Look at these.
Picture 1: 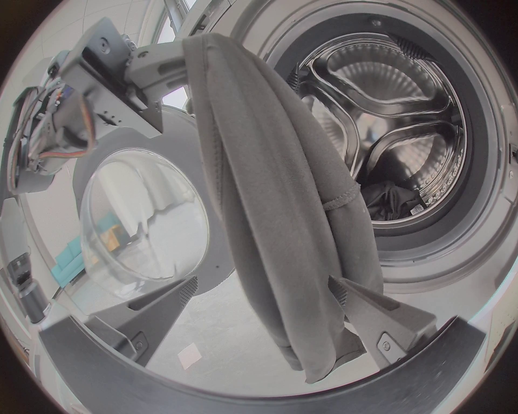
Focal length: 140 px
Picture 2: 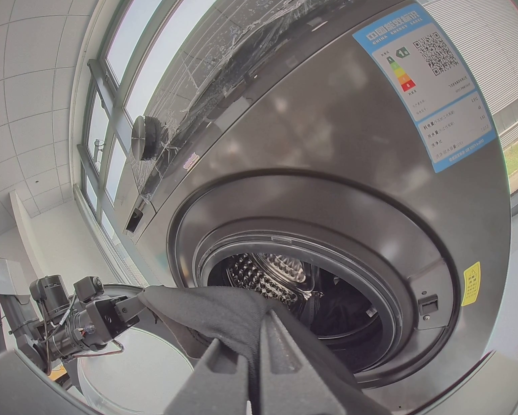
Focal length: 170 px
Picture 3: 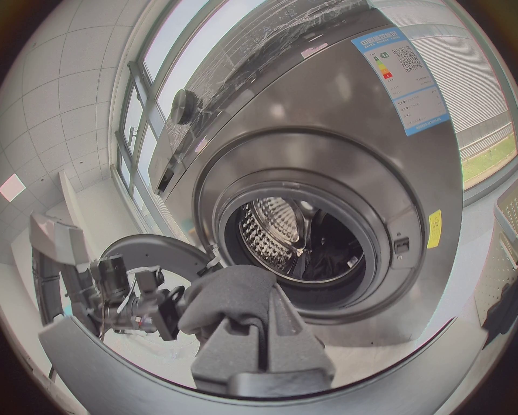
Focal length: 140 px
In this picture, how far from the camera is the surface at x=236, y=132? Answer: About 17.0 cm
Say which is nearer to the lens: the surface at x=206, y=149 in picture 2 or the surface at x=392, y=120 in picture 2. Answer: The surface at x=392, y=120 in picture 2
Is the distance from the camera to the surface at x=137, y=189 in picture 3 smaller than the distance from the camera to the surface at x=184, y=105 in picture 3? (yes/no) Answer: No
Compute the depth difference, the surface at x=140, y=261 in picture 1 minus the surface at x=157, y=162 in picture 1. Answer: About 5.2 cm
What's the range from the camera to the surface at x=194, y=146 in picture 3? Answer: About 21.1 cm
